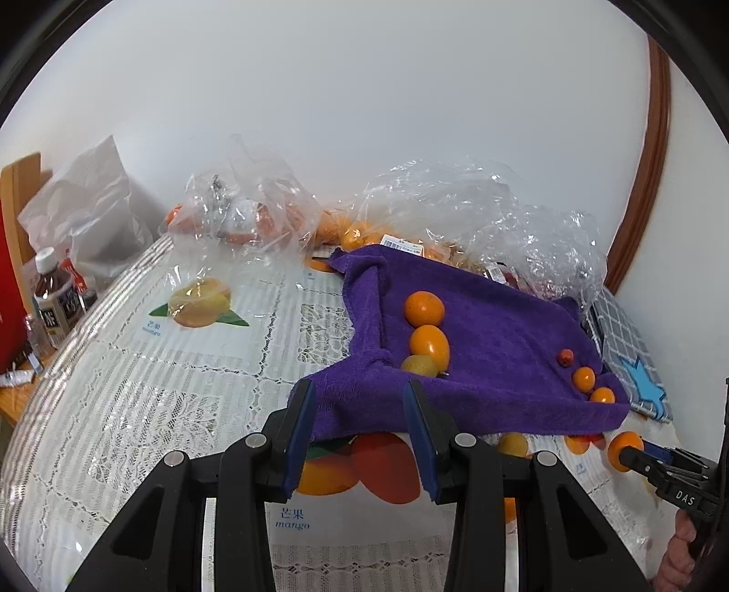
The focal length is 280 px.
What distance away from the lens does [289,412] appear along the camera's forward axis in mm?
91

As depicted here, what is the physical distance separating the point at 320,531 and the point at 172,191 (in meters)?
0.53

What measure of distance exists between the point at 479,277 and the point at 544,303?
125mm

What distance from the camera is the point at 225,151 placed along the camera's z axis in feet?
1.17

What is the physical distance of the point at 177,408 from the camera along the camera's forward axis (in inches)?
5.43

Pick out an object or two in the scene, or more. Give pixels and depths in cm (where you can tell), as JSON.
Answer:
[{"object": "orange", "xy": [621, 440]}, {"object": "checked cloth", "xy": [629, 351]}, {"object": "bottle", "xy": [55, 301]}, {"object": "purple towel", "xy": [492, 364], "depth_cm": 25.2}]

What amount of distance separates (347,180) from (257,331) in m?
0.31

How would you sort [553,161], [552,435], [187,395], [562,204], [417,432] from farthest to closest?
[562,204] > [553,161] > [552,435] > [187,395] > [417,432]

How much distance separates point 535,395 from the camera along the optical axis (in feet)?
0.59

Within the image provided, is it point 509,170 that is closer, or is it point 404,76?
point 404,76

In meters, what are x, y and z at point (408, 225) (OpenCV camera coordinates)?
(0.070, -0.133, 0.392)

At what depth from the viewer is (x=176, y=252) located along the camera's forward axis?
19.4 centimetres

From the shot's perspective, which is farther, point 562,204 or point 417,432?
point 562,204

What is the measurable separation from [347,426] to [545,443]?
0.583 ft

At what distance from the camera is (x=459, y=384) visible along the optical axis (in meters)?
0.17

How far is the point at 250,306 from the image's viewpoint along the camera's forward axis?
9.25 inches

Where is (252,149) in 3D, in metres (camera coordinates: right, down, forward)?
(-0.171, -0.263, 0.364)

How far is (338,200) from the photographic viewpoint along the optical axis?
1.368ft
